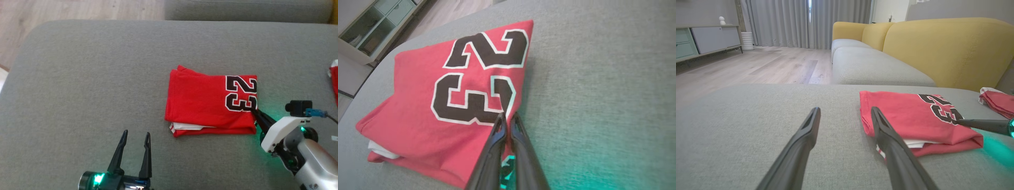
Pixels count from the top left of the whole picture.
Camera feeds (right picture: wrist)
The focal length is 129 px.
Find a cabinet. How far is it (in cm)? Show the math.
Position in the image: (704, 39)
Opposite edges: (713, 26), (719, 50)
Size in pixels = √((719 - 713)² + (50 - 26)²) = 25 px
Real size ≈ 32.2 cm
Distance = focal length × real size / size in pixels = 129 × 32.2 / 25 = 166.2 cm
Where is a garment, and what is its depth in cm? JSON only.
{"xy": [913, 116], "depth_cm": 23.2}
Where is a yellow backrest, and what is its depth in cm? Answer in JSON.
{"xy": [940, 47], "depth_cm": 72.7}
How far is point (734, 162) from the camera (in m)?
0.173
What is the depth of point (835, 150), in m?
0.201
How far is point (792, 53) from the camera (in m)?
2.641
